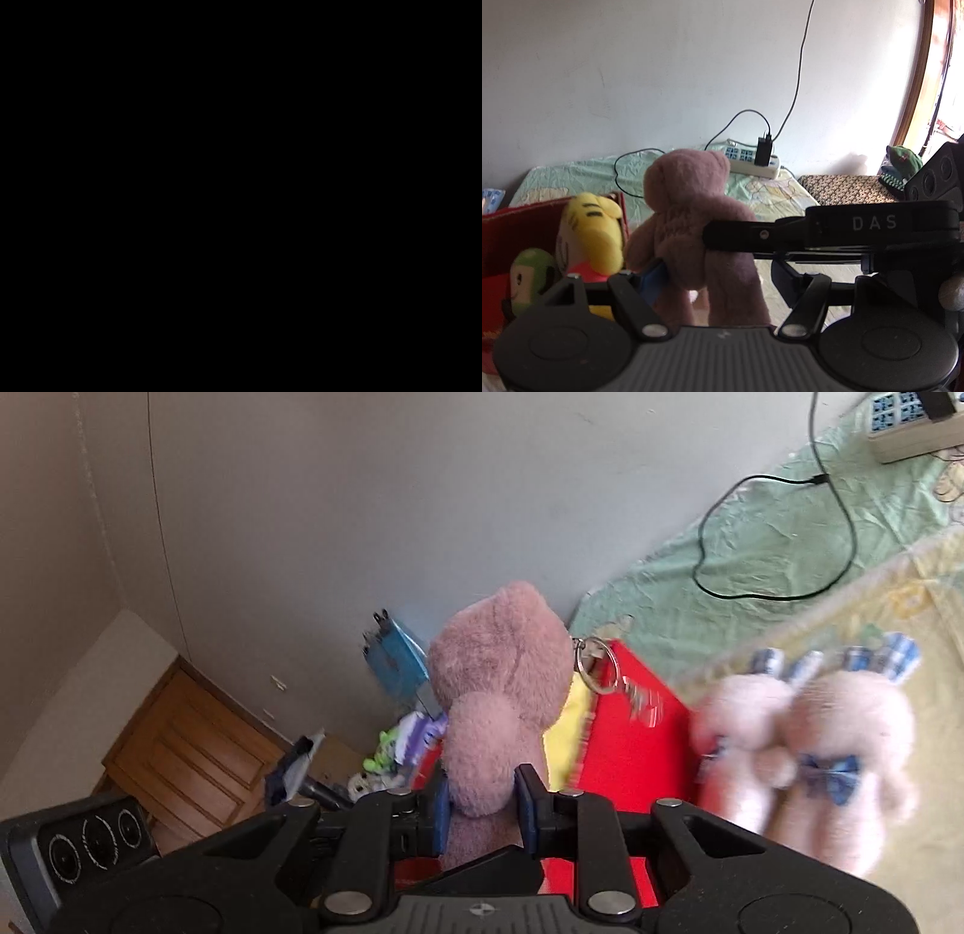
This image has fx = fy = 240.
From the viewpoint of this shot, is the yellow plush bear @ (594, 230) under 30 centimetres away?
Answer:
yes
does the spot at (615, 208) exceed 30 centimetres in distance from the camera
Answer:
no
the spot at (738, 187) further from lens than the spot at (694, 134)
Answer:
no
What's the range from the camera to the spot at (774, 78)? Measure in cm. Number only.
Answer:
67.3
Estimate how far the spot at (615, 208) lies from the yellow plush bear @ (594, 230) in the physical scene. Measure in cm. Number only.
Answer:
4.9
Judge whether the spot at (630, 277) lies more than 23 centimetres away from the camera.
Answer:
no
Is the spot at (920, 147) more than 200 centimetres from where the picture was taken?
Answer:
no
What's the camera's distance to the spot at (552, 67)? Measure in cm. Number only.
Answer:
42.2
